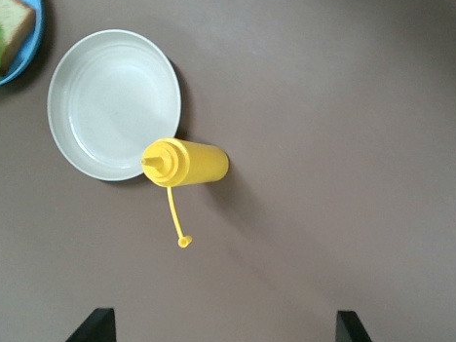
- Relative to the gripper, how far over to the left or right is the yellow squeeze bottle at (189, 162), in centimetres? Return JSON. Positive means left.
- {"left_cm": 5.0}
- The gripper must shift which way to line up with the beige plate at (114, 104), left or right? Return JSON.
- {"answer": "left"}
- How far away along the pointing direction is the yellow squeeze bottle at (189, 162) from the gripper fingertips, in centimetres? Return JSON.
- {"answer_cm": 21.6}
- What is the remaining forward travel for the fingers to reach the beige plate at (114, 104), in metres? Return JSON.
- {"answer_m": 0.372}
